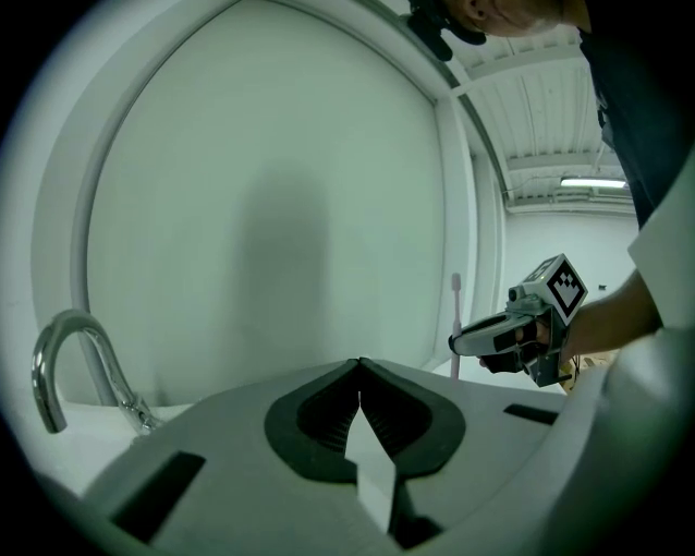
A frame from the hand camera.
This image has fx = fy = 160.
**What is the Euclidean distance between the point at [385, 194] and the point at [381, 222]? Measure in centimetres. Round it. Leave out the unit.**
12

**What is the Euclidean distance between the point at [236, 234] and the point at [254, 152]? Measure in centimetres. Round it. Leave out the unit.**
23

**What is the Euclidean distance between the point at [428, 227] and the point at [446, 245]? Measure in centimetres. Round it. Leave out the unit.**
26

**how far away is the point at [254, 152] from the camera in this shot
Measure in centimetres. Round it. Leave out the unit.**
34

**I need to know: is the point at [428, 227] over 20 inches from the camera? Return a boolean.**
True

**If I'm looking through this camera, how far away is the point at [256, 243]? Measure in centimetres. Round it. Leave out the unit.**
37

